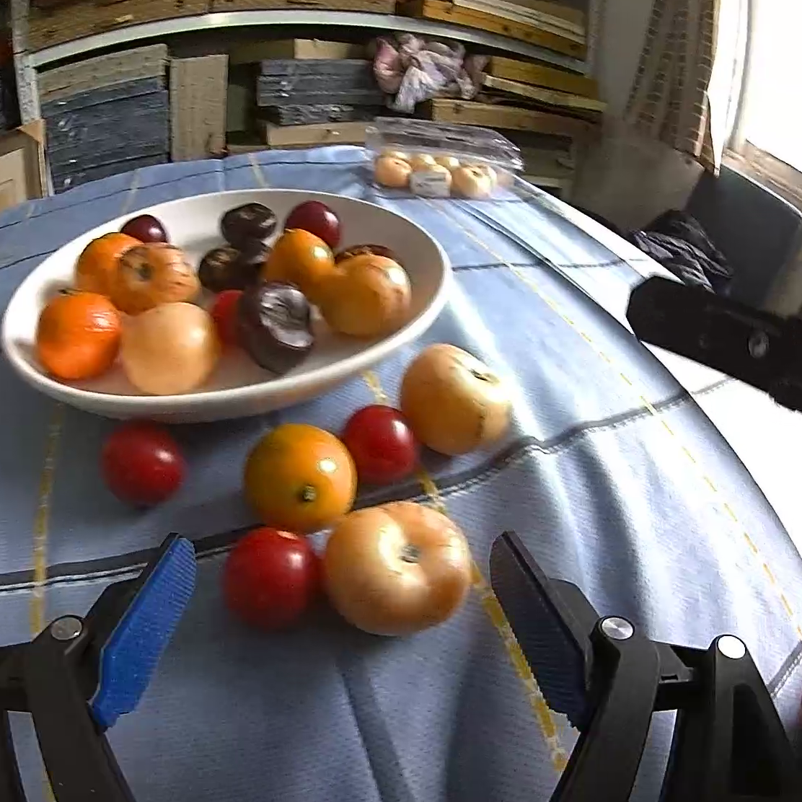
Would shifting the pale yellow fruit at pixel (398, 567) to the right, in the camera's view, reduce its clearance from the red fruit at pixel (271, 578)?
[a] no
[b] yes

[a] no

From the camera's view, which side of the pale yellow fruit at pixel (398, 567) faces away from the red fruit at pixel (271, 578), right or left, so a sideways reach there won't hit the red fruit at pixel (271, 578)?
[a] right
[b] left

[a] right

